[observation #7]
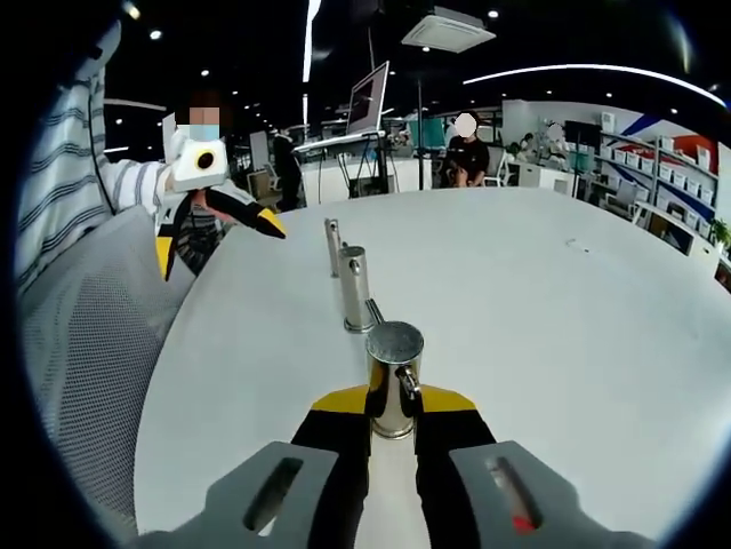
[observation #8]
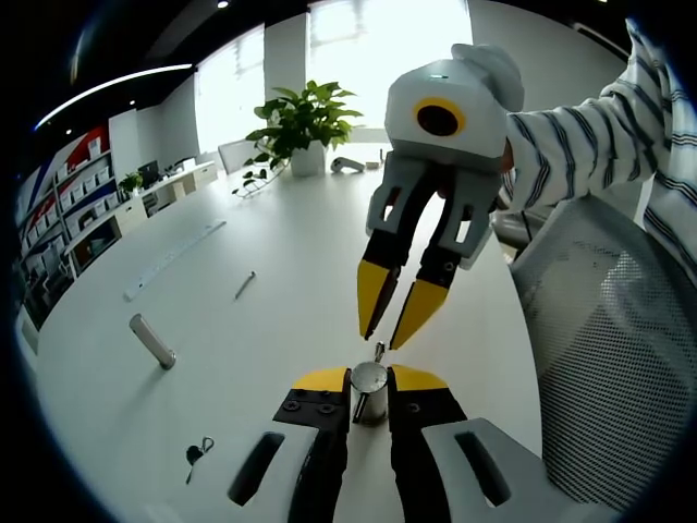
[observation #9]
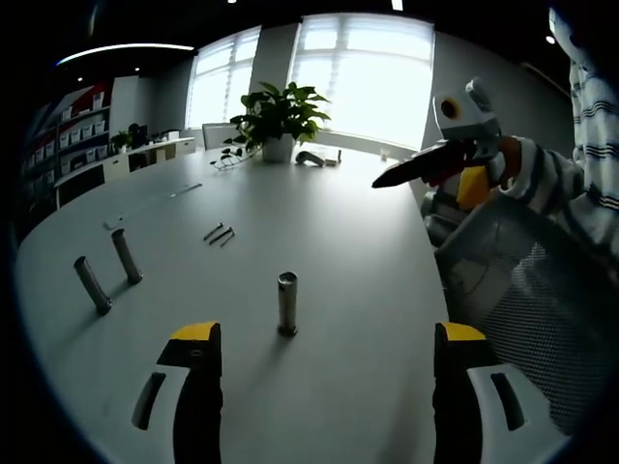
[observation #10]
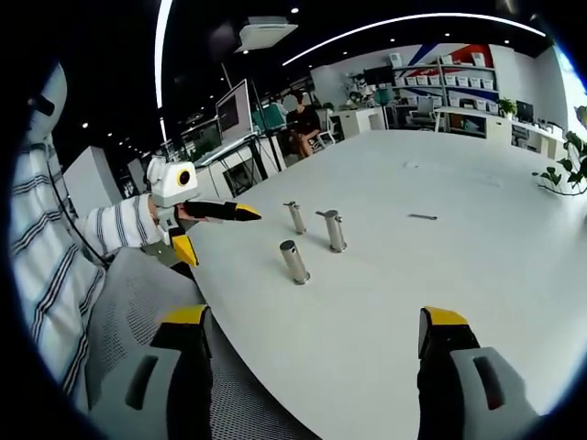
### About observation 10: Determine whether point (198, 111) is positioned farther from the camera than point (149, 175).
Yep

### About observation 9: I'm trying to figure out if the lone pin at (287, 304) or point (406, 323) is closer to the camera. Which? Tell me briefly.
It looks like the lone pin at (287, 304) is nearer.

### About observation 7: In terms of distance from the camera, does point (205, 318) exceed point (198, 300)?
Nope

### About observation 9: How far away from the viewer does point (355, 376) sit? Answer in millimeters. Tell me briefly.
Around 136 mm.

